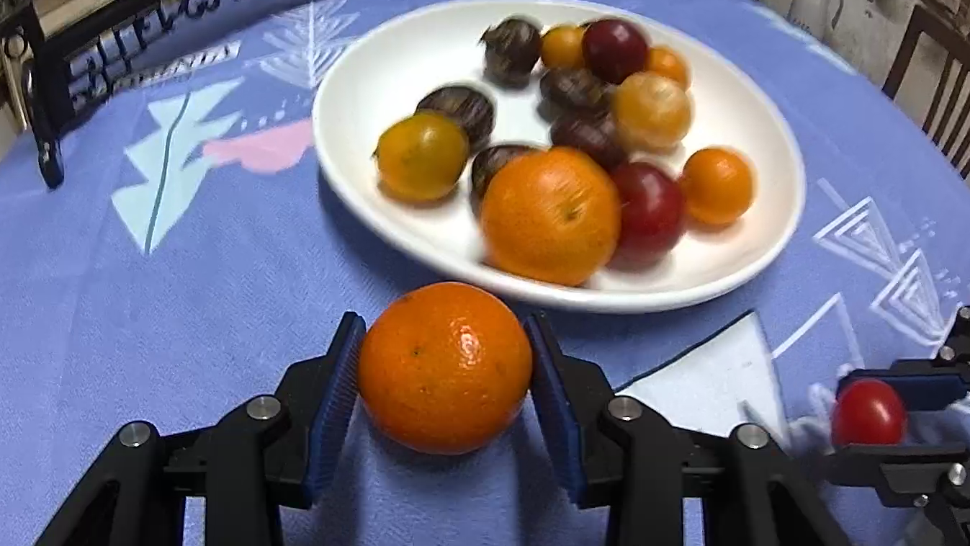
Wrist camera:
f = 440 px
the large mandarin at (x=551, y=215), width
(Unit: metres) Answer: approx. 0.047 metres
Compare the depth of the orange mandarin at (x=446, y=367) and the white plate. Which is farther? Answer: the white plate
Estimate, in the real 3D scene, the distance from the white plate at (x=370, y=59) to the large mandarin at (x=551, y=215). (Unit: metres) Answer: approx. 0.166 metres
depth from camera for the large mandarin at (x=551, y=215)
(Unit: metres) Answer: approx. 0.127 metres
